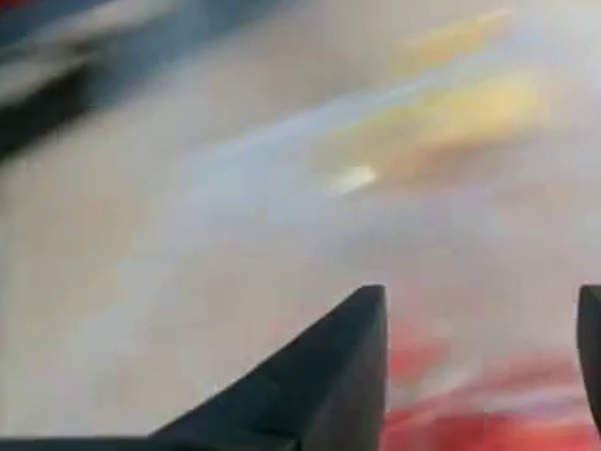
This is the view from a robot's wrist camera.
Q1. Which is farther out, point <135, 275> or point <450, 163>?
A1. Point <135, 275>.

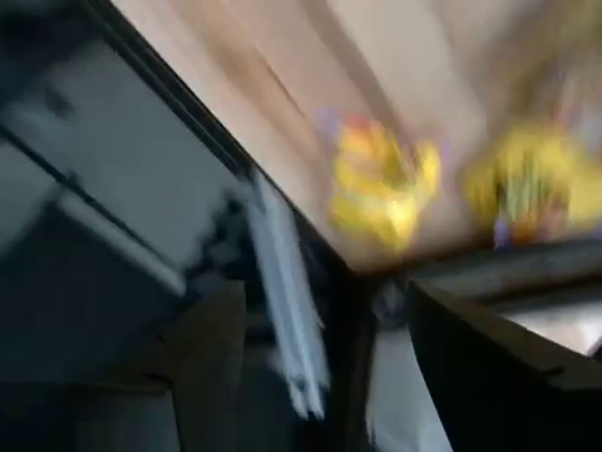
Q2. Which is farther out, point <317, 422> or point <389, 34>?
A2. Point <317, 422>.

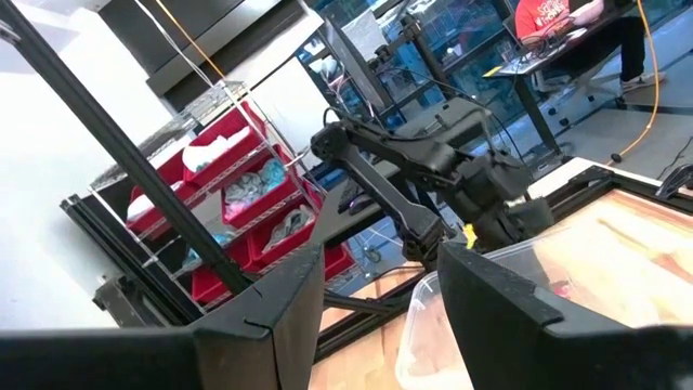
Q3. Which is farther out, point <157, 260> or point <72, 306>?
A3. Point <157, 260>.

